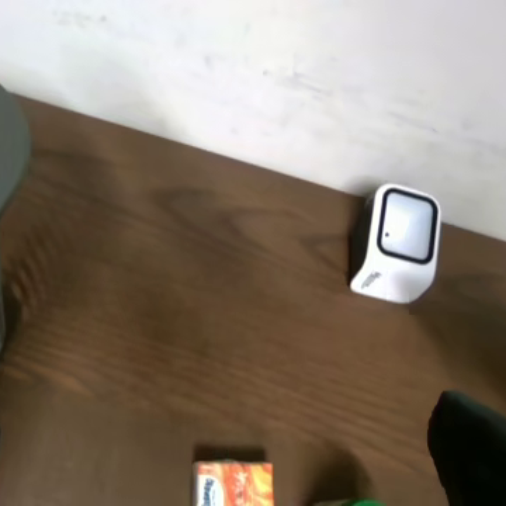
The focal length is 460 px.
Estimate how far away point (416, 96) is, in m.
0.506
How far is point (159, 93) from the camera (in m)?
0.573
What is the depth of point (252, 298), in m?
0.536
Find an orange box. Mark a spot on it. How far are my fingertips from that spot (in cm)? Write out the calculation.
Where the fingertips would meet: pixel (205, 415), depth: about 9.5 cm
Orange box: pixel (232, 484), depth: about 40.4 cm
Ahead = object depth - fingertip depth = 40.4 - 9.5 = 30.9 cm
Right of the fingertips: about 2.1 cm
Down from the fingertips: about 17.1 cm
Total distance = sqrt(ahead^2 + right^2 + down^2) = sqrt(30.9^2 + 2.1^2 + 17.1^2) = 35.4 cm
